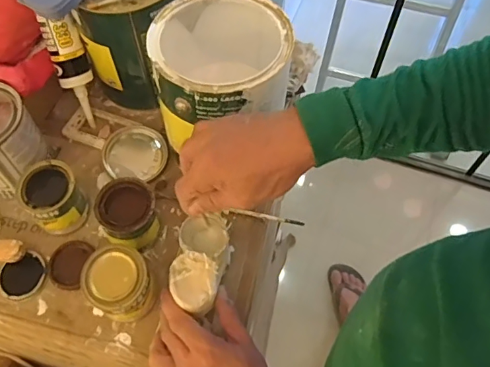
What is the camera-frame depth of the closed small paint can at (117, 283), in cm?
53.6
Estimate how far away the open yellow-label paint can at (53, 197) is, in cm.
60.1
